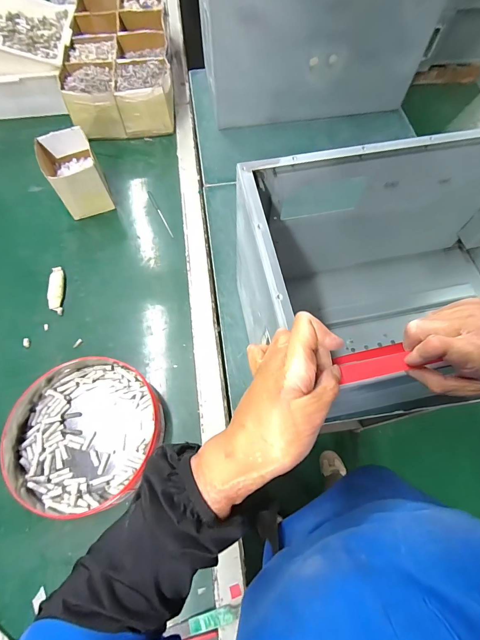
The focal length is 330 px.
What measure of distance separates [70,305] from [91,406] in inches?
8.88

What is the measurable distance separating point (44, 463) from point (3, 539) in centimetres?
11.9

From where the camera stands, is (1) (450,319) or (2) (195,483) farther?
(1) (450,319)

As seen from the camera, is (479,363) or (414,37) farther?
(414,37)

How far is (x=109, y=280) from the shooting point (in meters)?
0.73

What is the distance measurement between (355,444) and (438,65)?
85.24 inches

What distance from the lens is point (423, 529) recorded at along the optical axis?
25.1 centimetres

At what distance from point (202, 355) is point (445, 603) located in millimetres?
497

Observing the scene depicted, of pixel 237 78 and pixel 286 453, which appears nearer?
pixel 286 453

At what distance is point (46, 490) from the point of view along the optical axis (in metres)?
0.54

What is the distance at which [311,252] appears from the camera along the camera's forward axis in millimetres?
627

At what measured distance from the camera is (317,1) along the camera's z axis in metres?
0.68

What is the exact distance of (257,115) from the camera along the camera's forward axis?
0.90m

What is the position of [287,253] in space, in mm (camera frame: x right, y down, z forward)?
(88, -123, 605)

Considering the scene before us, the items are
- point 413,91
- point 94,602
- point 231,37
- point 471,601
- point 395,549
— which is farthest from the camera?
point 413,91

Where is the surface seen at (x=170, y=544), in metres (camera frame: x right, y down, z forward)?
(-0.046, 0.149, 0.215)

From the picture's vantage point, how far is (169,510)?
0.22 meters

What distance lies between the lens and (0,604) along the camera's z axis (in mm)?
491

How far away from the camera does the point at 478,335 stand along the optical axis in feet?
0.82

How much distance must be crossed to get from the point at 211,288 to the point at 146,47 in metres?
0.73

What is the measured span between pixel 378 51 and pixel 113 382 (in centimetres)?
97.5

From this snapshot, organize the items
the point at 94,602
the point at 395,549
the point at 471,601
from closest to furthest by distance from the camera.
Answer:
the point at 471,601 < the point at 94,602 < the point at 395,549

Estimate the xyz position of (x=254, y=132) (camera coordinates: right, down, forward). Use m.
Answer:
(0.042, -0.533, 0.929)
